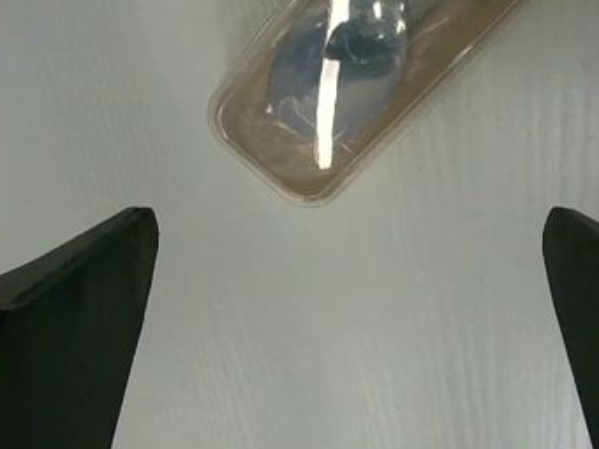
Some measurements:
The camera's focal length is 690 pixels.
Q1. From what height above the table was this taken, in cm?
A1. 20.6

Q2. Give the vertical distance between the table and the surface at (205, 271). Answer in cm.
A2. 0.0

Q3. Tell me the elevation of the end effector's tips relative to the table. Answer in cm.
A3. 8.3

